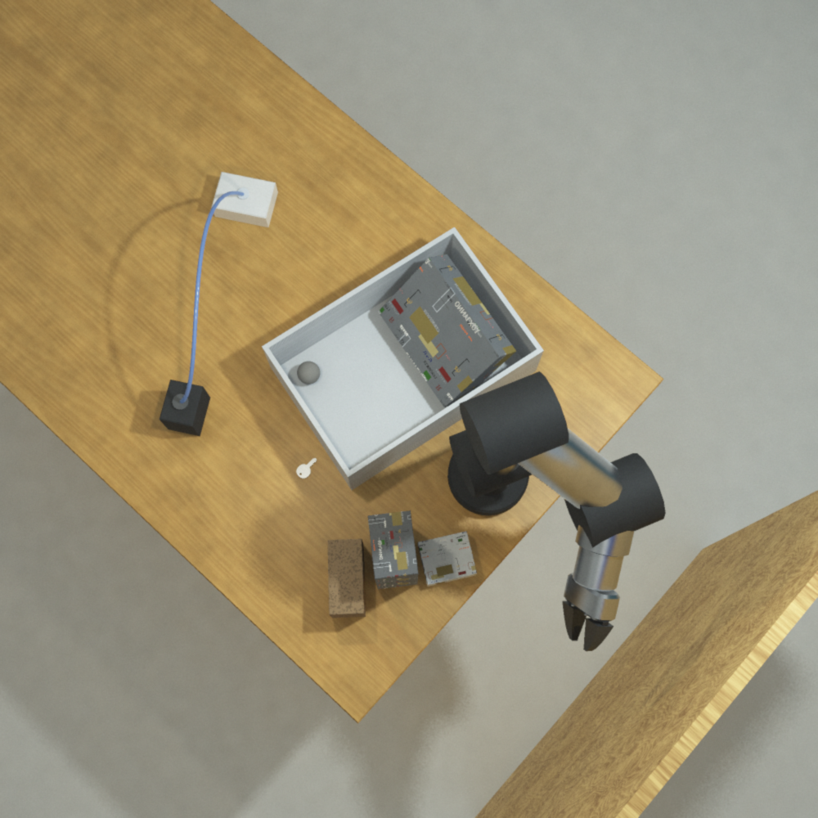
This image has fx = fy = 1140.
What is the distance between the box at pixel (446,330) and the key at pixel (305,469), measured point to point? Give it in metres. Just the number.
0.34
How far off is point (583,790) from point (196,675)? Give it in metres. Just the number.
1.16
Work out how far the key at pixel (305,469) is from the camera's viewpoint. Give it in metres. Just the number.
1.93
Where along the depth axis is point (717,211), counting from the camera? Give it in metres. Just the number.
2.83
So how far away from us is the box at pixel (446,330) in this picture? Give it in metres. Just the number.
1.88
